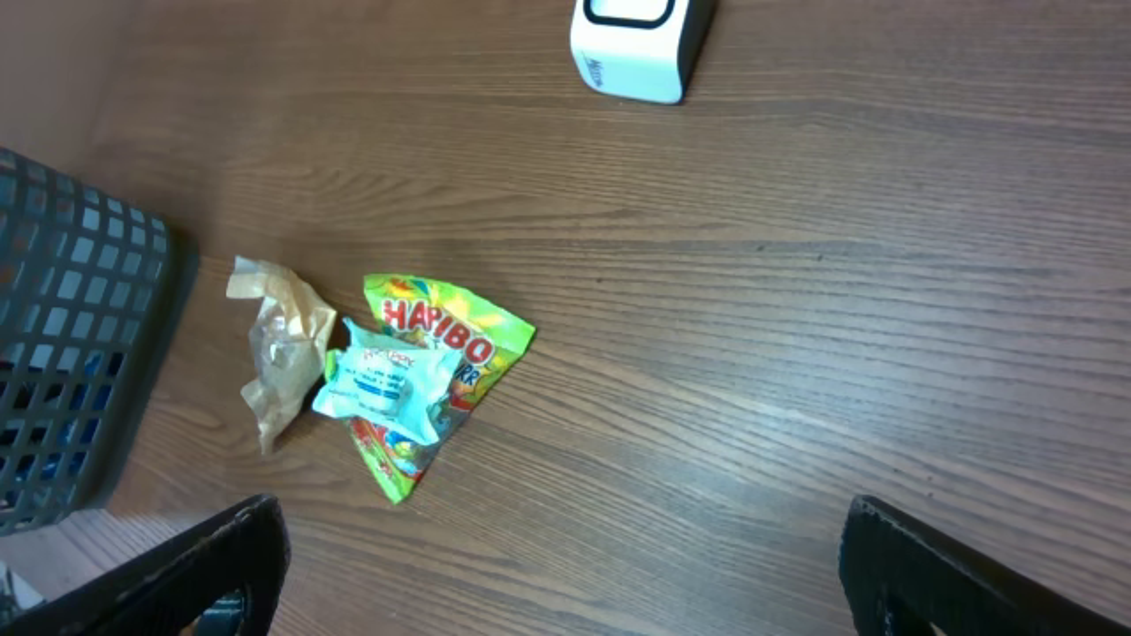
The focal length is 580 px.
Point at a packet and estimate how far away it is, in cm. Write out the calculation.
Position in the image: (386, 377)
Edges: (375, 423), (399, 342)
Size in the image = sqrt((399 - 375)^2 + (423 - 342)^2) = 84 px
Physical size ≈ 6.2 cm
Depth = focal length * physical size / size in the image = 580 * 6.2 / 84 = 42.8 cm
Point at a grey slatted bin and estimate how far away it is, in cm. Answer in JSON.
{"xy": [96, 264], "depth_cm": 53.2}
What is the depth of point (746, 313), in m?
0.403
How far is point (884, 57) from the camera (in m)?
0.401
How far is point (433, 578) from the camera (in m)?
0.458
